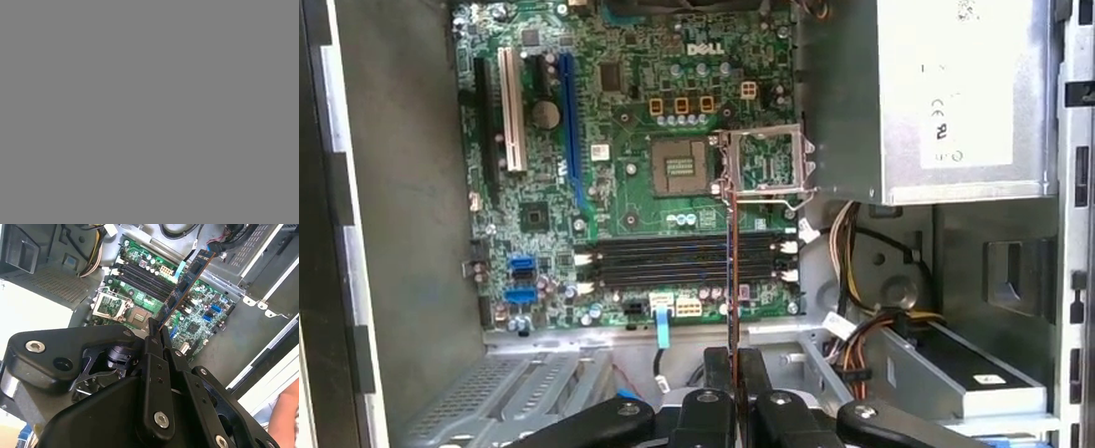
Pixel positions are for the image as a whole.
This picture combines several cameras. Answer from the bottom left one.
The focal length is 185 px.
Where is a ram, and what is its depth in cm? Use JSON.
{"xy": [187, 280], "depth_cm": 14.2}
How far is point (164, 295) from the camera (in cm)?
34.8
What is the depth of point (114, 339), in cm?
10.3
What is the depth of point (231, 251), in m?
0.27
